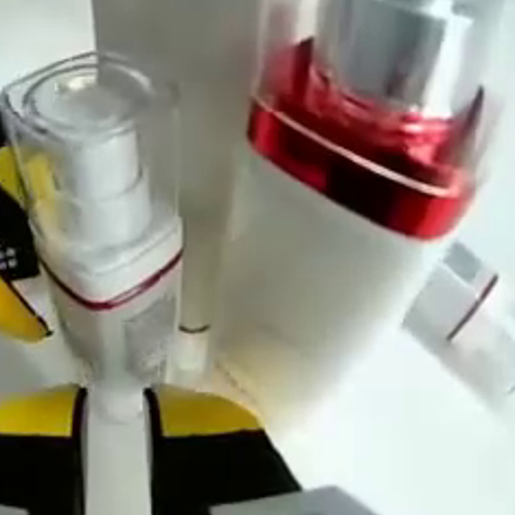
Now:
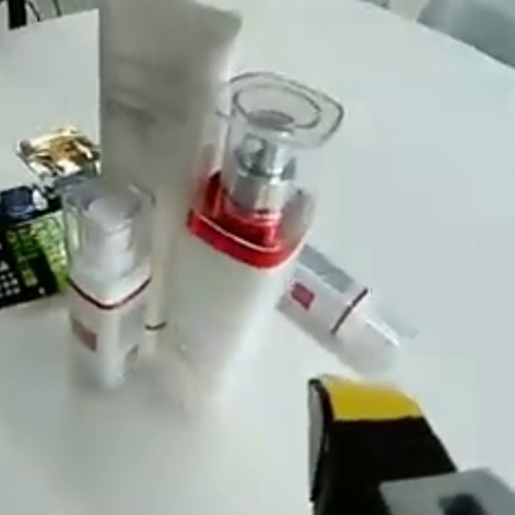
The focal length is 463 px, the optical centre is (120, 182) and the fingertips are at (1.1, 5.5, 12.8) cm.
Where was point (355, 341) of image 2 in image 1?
[478, 349]
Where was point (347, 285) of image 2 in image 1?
[475, 272]
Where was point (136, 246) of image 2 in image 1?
[150, 182]
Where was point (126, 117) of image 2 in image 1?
out of view
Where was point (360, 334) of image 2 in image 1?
[486, 338]
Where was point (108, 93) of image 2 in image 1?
out of view
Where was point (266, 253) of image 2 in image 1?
[421, 181]
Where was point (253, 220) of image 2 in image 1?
[389, 118]
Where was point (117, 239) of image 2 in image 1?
[107, 161]
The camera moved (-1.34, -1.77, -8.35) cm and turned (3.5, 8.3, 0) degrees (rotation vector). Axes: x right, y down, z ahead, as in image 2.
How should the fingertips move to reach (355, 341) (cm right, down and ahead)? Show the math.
Match in image 1: (478, 349)
Lens distortion: too large to triangulate
Depth ~ 23.7 cm
Right of the camera ~ 13.9 cm
Down from the camera ~ 9.5 cm
From the fingertips = (right, down, depth) - fingertips = (13.9, 9.5, 23.7) - (1.1, 5.5, 12.8) = (12.8, 4.0, 10.9) cm
Is that point where the fingertips would close? no
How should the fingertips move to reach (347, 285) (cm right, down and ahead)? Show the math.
Match in image 1: (475, 272)
Lens distortion: too large to triangulate
Depth ~ 24.8 cm
Right of the camera ~ 13.6 cm
Down from the camera ~ 6.2 cm
From the fingertips = (right, down, depth) - fingertips = (13.6, 6.2, 24.8) - (1.1, 5.5, 12.8) = (12.5, 0.7, 12.0) cm
Is that point where the fingertips would close? no
